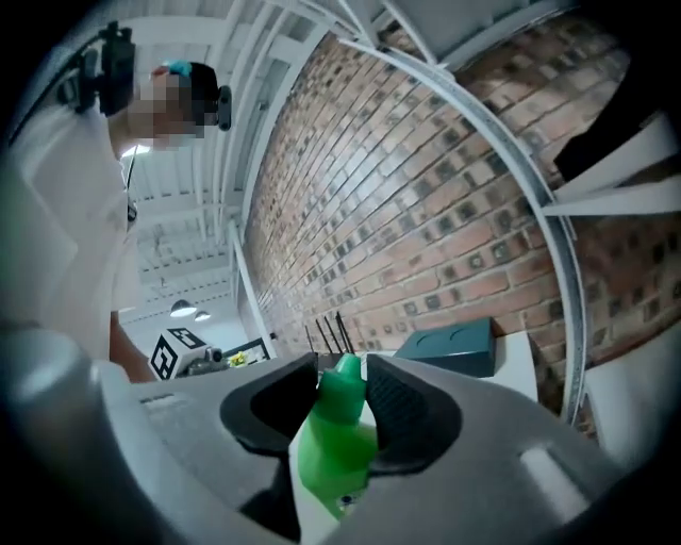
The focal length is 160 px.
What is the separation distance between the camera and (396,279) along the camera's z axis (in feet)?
1.697

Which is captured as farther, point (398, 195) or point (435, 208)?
point (398, 195)

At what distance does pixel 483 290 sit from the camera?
328 mm

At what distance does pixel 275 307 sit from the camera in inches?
61.94

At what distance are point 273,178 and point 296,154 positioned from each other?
348 millimetres

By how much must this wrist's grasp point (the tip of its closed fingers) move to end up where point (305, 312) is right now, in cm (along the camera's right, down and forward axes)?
(-23.2, 20.1, 95.2)

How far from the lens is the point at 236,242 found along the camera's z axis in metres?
1.798

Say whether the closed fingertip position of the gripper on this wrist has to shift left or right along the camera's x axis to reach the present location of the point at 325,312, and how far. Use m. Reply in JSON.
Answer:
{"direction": "left", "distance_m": 0.084}

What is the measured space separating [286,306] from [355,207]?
1.037 metres

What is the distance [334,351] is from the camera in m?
0.901

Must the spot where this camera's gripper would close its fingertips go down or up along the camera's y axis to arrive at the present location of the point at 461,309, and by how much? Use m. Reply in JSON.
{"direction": "down", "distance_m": 0.042}

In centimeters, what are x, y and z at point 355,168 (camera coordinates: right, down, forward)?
(5.4, -39.3, 53.1)

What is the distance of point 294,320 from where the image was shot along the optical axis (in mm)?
1261

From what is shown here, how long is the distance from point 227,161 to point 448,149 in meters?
1.741

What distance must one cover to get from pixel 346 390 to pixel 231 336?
5.795 m

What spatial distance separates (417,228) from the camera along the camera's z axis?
1.404ft

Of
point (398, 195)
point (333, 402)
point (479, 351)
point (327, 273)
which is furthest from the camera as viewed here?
point (327, 273)

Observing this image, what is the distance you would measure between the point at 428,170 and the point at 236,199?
92.00 inches

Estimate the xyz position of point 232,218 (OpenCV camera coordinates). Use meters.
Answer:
(-1.537, -0.795, 1.958)

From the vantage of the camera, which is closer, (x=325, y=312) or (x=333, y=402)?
(x=333, y=402)

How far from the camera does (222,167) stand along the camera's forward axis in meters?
1.258

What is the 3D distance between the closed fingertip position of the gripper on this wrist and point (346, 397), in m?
0.035

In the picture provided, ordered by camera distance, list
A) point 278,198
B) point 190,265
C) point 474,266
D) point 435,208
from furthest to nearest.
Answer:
point 190,265, point 278,198, point 435,208, point 474,266

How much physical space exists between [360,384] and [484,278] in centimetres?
41.5

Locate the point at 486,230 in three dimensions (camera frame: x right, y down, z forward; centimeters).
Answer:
(34.5, -10.5, 29.8)

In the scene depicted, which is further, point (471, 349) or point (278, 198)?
point (278, 198)

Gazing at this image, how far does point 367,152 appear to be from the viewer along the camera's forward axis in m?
0.477
